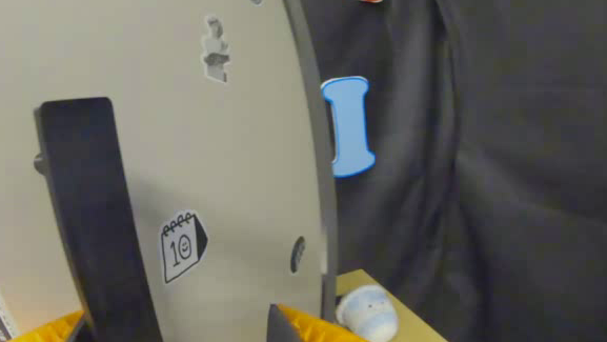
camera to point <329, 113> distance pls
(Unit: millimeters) Roughly 949 mm.
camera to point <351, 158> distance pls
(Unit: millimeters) Roughly 997 mm.
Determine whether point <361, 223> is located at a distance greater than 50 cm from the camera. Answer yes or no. Yes.
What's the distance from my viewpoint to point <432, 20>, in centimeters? Roughly 101.1 cm.
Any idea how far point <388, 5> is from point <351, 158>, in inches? Roughly 22.2 in.
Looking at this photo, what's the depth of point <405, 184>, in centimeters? Roughly 107.4 cm.
